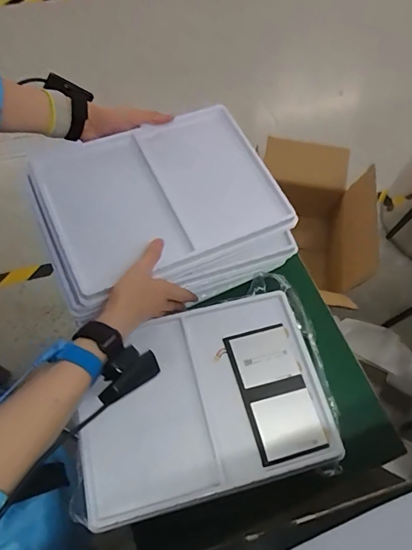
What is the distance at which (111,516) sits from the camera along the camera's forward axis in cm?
46.6

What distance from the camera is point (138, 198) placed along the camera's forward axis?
0.578 metres

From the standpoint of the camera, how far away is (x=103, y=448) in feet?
1.666

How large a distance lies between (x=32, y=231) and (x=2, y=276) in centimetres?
16.2

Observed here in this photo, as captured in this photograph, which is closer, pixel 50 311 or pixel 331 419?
pixel 331 419

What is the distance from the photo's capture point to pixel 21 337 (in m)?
1.099

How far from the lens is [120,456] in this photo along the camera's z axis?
50.6 cm

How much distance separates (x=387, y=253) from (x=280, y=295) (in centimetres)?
81.3

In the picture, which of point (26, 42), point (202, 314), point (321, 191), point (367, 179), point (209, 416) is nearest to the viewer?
point (209, 416)

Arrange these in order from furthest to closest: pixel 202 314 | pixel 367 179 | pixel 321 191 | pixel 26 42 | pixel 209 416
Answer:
pixel 26 42
pixel 321 191
pixel 367 179
pixel 202 314
pixel 209 416

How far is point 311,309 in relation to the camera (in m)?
0.664

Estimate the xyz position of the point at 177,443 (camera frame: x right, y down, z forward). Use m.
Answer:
(-0.037, 0.217, 0.516)

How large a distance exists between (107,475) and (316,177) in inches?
39.38

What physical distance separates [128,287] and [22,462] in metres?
0.211

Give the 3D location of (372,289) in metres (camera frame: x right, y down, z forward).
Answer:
(0.534, 0.045, 1.279)

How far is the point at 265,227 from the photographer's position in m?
0.557

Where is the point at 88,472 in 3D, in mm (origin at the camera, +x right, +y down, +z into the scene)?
(-144, 243, 491)

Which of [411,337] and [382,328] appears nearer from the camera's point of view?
[382,328]

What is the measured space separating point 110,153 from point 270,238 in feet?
0.895

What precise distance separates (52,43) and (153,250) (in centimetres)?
172.6

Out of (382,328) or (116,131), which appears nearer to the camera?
(116,131)

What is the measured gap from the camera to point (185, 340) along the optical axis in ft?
1.871

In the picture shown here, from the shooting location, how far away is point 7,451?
331 mm
